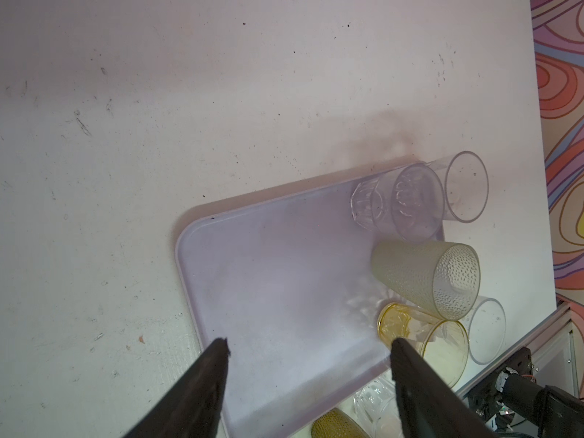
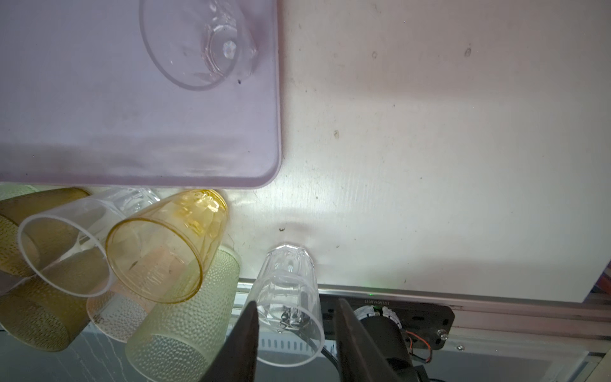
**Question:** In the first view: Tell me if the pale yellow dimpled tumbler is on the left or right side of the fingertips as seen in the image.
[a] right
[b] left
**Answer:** a

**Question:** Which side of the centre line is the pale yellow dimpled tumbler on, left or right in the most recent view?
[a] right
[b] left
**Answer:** b

